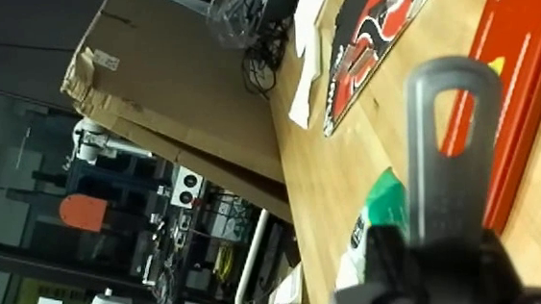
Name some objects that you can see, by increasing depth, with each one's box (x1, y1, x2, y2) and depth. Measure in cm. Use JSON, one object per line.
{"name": "green plastic object", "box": [336, 167, 408, 290], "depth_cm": 59.2}
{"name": "orange plastic object", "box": [59, 194, 108, 232], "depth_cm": 489.9}

